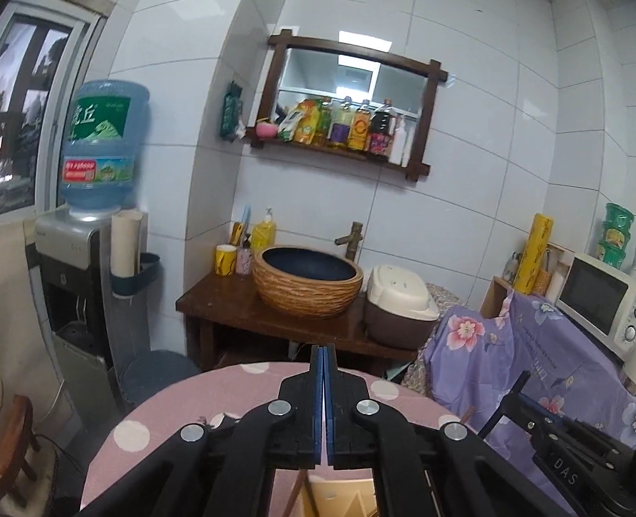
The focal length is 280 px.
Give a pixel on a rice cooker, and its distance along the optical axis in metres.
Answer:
(397, 308), 0.746 metres

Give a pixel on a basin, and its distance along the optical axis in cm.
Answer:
(308,285), 80.2 cm

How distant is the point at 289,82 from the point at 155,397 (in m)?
1.226

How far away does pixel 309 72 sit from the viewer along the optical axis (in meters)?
1.032

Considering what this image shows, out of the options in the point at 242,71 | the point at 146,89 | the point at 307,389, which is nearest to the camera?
the point at 307,389

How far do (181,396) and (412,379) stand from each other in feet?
2.260

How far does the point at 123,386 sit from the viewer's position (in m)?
0.711

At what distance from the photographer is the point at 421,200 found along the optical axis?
1137 millimetres

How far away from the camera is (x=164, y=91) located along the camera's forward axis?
2.266 feet

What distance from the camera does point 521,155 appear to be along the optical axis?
3.372 ft

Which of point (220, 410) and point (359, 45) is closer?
point (220, 410)

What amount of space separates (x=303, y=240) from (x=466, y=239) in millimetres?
748

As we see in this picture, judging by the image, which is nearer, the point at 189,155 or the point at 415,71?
the point at 189,155

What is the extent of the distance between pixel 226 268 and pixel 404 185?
0.809 meters

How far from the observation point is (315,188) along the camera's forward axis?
1153 mm

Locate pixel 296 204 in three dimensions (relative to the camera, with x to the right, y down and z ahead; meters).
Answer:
(-0.089, -0.228, 1.176)

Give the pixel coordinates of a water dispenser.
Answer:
(89, 267)

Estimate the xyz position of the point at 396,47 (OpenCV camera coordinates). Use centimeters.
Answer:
(33.9, -95.2, 95.5)

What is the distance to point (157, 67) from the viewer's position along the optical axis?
664 millimetres

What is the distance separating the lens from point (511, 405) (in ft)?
0.495
